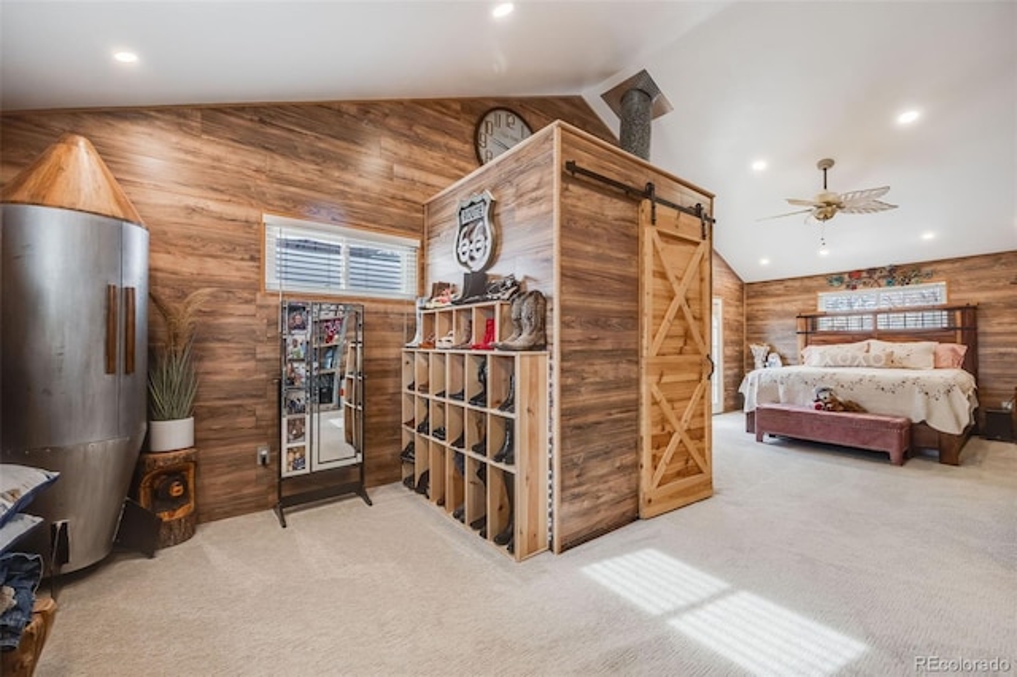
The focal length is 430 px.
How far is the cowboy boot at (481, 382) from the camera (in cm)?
293.6
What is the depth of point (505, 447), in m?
2.605
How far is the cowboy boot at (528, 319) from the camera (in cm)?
261.5
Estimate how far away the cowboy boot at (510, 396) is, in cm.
262.6
